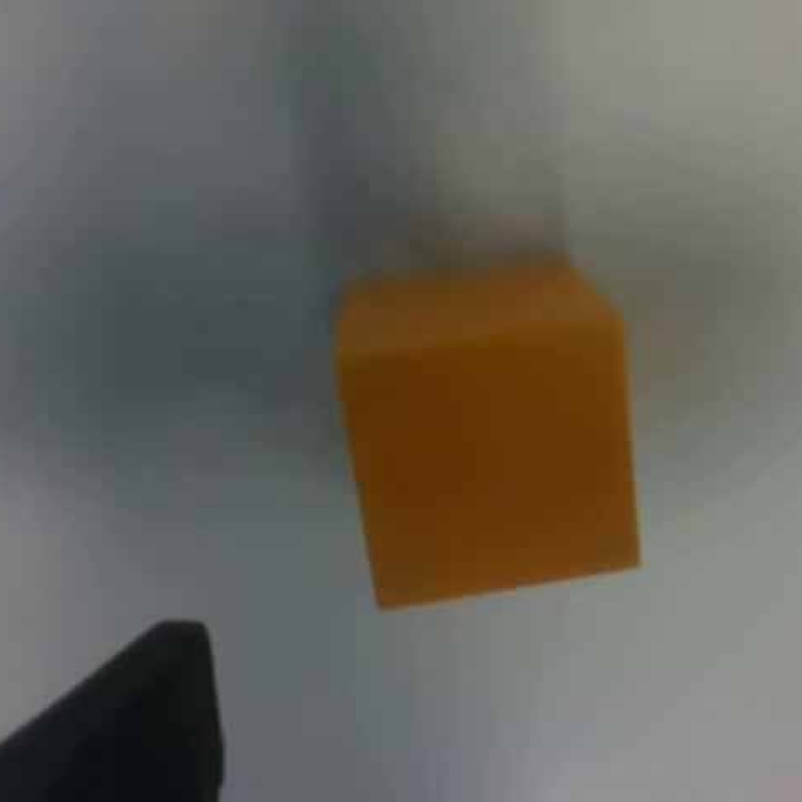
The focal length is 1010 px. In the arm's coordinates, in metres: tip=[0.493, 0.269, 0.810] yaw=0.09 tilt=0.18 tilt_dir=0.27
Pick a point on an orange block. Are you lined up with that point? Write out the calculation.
Orange block: pixel (485, 388)
Where the gripper would land: (521, 566)
Error right in the picture ≈ -0.005 m
Error up in the picture ≈ 0.027 m
Picture right, in the arm's axes = (cos(yaw), sin(yaw)) = (cos(0.09), sin(0.09)) = (0.996, 0.090)
Picture up, in the arm's axes = (-sin(yaw), cos(yaw)) = (-0.090, 0.996)
Move = error right * picture right + error up * picture up = -0.005 * (0.996, 0.090) + 0.027 * (-0.090, 0.996) = (-0.007, 0.026) m
Target = tip + move = (0.493, 0.269) + (-0.007, 0.026) = (0.486, 0.295) m
Length of the move = sqrt((-0.007)^2 + 0.026^2) = 0.027 m
Lined up (within 0.02 m)? 0.027 >= 0.02, so no
